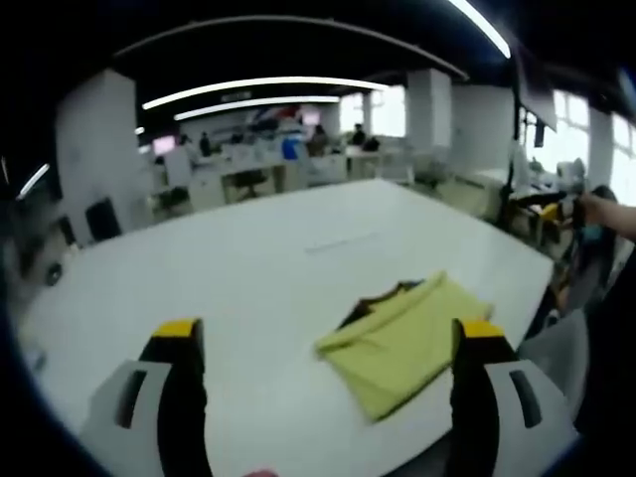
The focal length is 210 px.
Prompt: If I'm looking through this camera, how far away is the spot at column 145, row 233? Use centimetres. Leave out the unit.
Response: 79.6

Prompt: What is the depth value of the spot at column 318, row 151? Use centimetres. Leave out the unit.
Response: 255.4

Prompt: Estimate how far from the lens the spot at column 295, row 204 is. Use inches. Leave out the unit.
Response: 39.4

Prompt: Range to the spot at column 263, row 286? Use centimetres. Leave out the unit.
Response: 49.5

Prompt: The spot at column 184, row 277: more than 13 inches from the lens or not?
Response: Yes.

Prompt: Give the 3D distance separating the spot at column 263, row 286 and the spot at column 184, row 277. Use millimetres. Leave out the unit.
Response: 267

